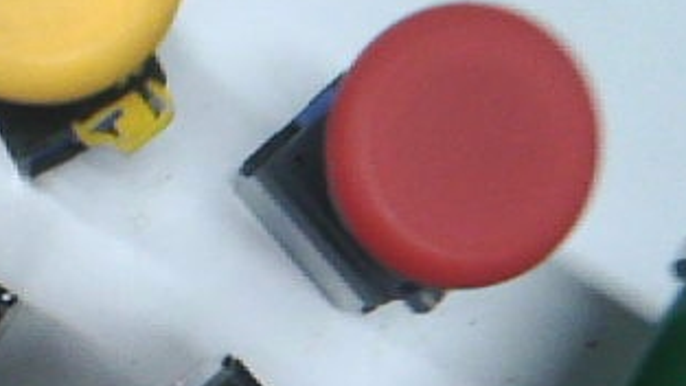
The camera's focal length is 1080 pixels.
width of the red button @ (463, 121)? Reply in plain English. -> The red button @ (463, 121) is roughly 3.8 cm across.
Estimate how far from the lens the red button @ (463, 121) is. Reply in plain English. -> The red button @ (463, 121) lies at roughly 14.5 cm from the camera.
